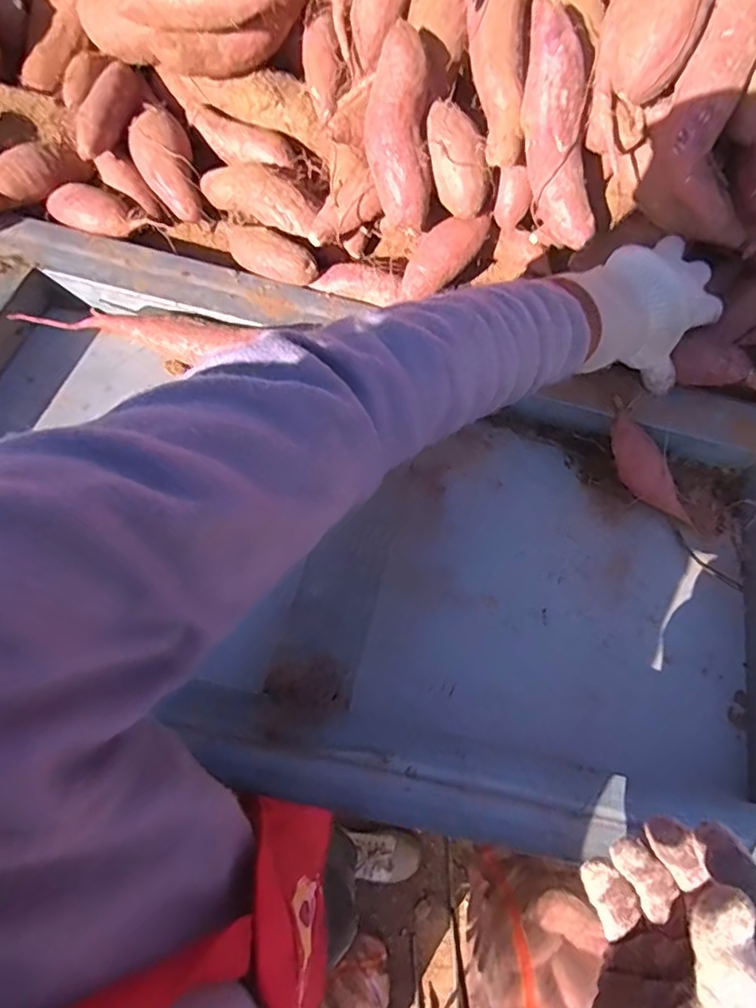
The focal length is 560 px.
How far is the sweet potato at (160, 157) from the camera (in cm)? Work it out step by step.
Edge pixels: (135, 117), (201, 220)
Actual span ≈ 11.0 cm
Span in the image = √((201 − 135)² + (220 − 117)²) = 122 px
Depth = focal length × actual span / span in the image = 560 × 11.0 / 122 = 50.5 cm
